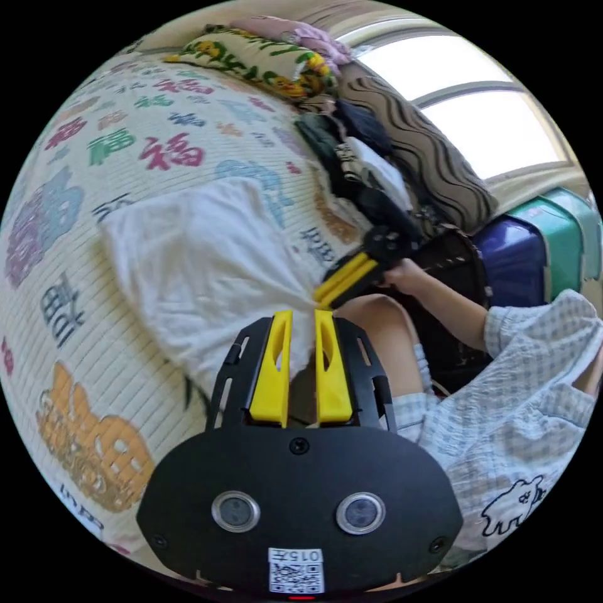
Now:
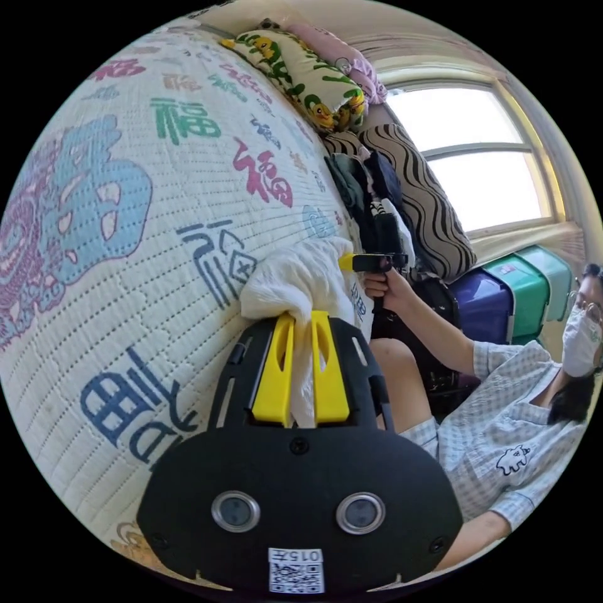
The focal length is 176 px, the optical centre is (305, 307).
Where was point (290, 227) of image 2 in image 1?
[192, 181]
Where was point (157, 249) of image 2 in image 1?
[80, 224]
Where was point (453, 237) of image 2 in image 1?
[464, 179]
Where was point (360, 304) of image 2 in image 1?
[325, 249]
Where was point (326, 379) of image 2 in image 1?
moved
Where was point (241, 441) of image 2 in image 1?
on the gripper
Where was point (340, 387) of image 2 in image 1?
moved
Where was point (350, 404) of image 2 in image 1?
on the gripper
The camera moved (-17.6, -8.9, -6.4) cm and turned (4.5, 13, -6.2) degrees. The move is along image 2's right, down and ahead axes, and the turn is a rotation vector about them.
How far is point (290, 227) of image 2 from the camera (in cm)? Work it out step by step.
Match in image 1: (192, 181)
Lens distortion: too large to triangulate
Estimated depth ≈ 23.1 cm
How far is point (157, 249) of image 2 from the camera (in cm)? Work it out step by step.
Match in image 1: (80, 224)
Lens distortion: too large to triangulate
Estimated depth ≈ 9.1 cm
